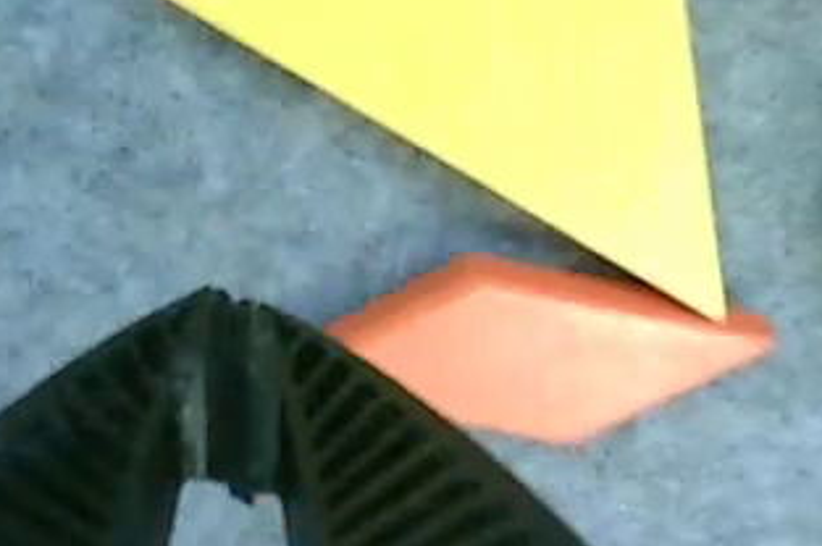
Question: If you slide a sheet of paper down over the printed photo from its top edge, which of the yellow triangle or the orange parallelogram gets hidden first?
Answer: The yellow triangle.

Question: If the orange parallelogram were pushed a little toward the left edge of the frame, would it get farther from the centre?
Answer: No.

